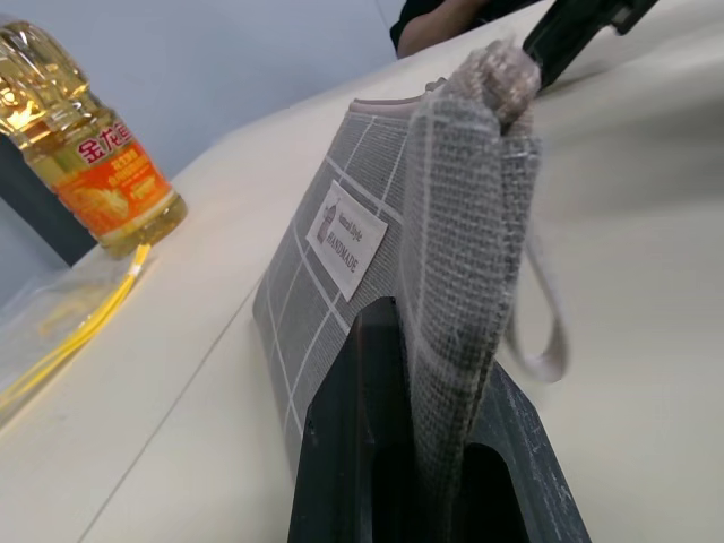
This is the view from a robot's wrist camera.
closer to viewer pixel (391,170) vs pixel (231,307): pixel (391,170)
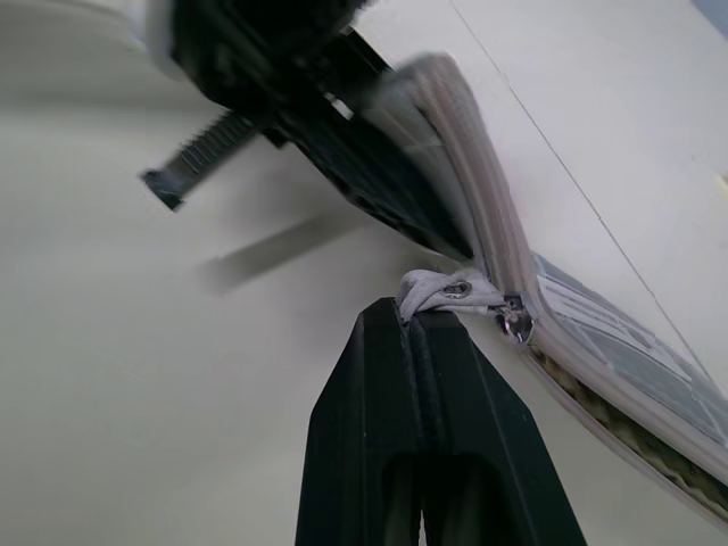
closer to viewer pixel (506,288) vs pixel (306,281): pixel (506,288)
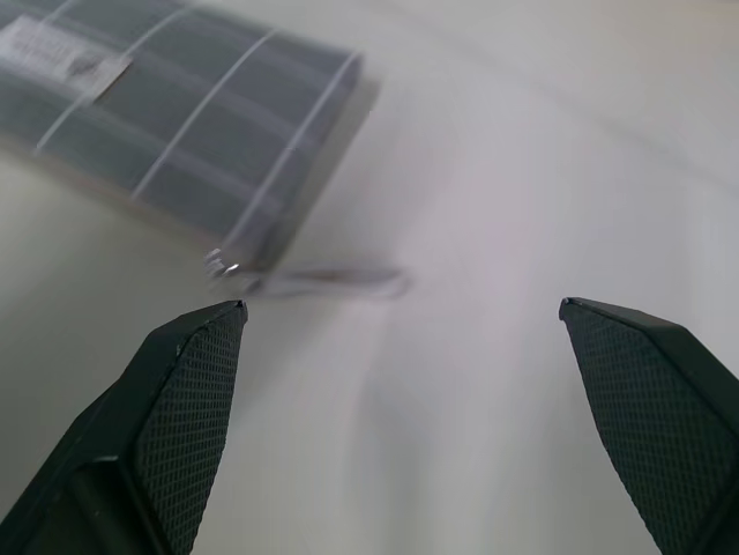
closer to viewer pixel (400,481) vs pixel (157,334): pixel (157,334)
